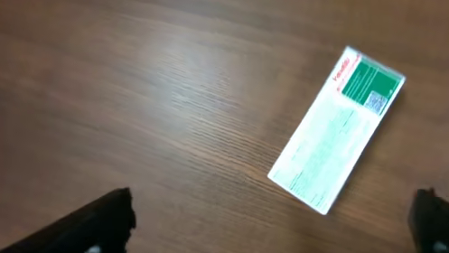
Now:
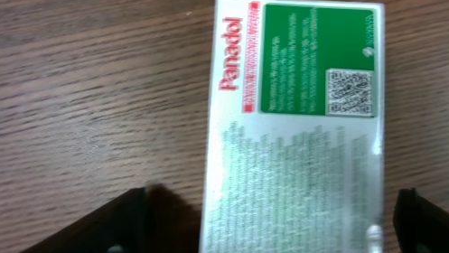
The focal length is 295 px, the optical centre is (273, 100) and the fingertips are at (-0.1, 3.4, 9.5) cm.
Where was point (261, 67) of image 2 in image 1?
[349, 78]
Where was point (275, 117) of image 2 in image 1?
[345, 97]
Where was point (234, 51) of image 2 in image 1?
[342, 68]
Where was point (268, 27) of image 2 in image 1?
[358, 67]
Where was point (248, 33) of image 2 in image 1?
[350, 65]
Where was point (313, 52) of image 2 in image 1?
[370, 82]
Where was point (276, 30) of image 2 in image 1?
[361, 69]
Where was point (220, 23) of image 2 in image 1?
[343, 57]
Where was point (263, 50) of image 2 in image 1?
[352, 73]
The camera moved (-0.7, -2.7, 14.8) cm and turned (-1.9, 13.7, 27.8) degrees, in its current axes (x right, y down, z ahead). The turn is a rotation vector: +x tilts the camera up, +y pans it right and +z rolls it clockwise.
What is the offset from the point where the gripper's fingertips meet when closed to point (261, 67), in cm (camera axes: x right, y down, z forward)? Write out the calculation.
In image 1: (349, 78)
Lens distortion: small
Without the rotation = (349, 78) rotated by (1.9, -13.7, -27.8) degrees = (259, 54)
Disparity in y = 54 - 67 = -13 px
Pixels from centre = 54 - 100 = -46 px
Depth = (focal length * move down - pixels from centre * move ahead) / disparity = (295 * (-2.7) - (-46) * 14.8) / (-13) = (-796.5 - (-680.8)) / (-13) = -115.7 / (-13) = 8.9 cm
Right of the camera = (x - centre x) * depth / focal length = (261 - 273) * 8.9 / 295 = -0.4 cm
Down from the camera = (y - centre y) * depth / focal length = (67 - 100) * 8.9 / 295 = -1.0 cm
Offset = (right, down, depth) - fingertips = (-0.4, -1.0, 8.9) - (-0.1, 3.4, 9.5) = (-0.3, -4.4, -0.6) cm
Between the fingers? no
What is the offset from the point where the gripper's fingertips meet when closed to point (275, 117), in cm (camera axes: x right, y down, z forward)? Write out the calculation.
In image 1: (345, 97)
Lens distortion: small
Without the rotation = (345, 97) rotated by (1.9, -13.7, -27.8) degrees = (264, 72)
Disparity in y = 72 - 117 = -45 px
Pixels from centre = 72 - 100 = -28 px
Depth = (focal length * move down - pixels from centre * move ahead) / disparity = (295 * (-2.7) - (-28) * 14.8) / (-45) = (-796.5 - (-414.4)) / (-45) = -382.1 / (-45) = 8.5 cm
Right of the camera = (x - centre x) * depth / focal length = (275 - 273) * 8.5 / 295 = 0.1 cm
Down from the camera = (y - centre y) * depth / focal length = (117 - 100) * 8.5 / 295 = 0.5 cm
Offset = (right, down, depth) - fingertips = (0.1, 0.5, 8.5) - (-0.1, 3.4, 9.5) = (0.2, -2.9, -1.0) cm
Between the fingers? no
